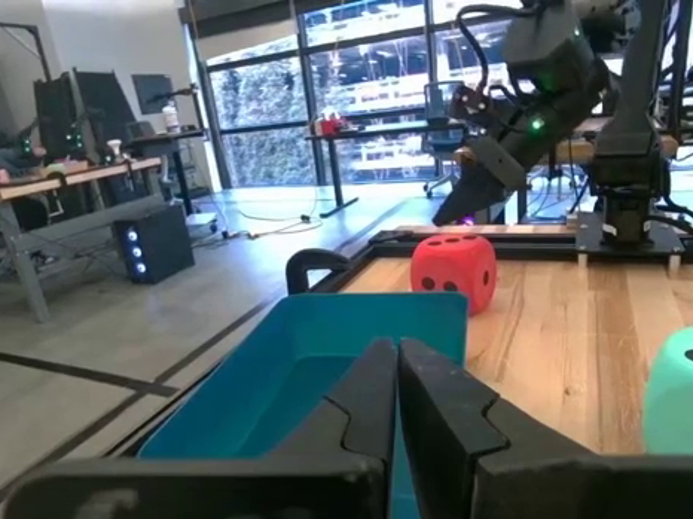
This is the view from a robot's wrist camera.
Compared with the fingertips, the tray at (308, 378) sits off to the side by 5.6 centimetres left.
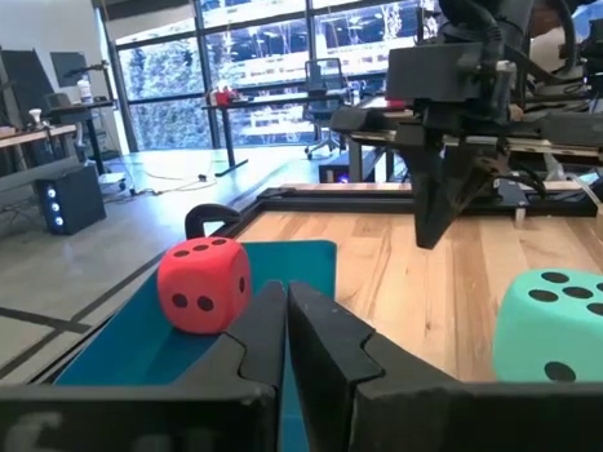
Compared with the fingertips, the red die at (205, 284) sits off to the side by 5.4 centimetres left.
